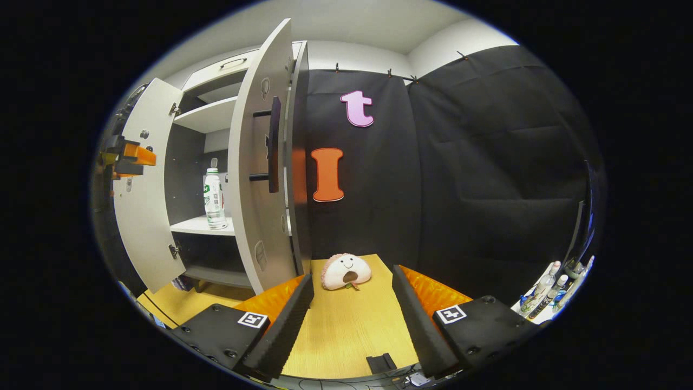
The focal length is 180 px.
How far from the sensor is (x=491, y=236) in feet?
1.827

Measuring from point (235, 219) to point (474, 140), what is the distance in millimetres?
924

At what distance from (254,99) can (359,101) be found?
0.871 meters

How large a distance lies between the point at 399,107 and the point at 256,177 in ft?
3.388

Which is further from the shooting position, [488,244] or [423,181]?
[423,181]

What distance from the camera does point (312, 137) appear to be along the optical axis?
82.3 cm

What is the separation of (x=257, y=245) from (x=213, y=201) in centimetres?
29.5

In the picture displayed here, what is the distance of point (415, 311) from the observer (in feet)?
0.239

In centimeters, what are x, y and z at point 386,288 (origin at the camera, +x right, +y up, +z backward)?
(15.6, -39.6, -58.0)

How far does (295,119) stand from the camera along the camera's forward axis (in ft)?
1.322

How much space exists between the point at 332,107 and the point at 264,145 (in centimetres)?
77.0

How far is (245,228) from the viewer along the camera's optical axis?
16.1cm

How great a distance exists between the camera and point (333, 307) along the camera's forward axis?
0.477m

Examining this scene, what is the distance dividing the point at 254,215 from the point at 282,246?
0.162 m

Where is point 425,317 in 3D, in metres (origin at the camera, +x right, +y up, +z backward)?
(0.042, -0.071, -0.064)

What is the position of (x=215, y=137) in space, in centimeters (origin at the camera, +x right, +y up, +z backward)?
(-62.5, 33.2, -59.2)

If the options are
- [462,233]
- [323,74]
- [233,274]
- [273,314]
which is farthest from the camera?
[323,74]

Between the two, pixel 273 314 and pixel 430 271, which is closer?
pixel 273 314

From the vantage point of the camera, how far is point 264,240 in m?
0.219

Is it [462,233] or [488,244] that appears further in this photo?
[462,233]

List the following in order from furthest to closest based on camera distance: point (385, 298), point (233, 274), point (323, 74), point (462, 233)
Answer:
1. point (323, 74)
2. point (462, 233)
3. point (385, 298)
4. point (233, 274)

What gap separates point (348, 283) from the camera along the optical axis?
60.3 cm

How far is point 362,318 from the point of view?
41.1 cm
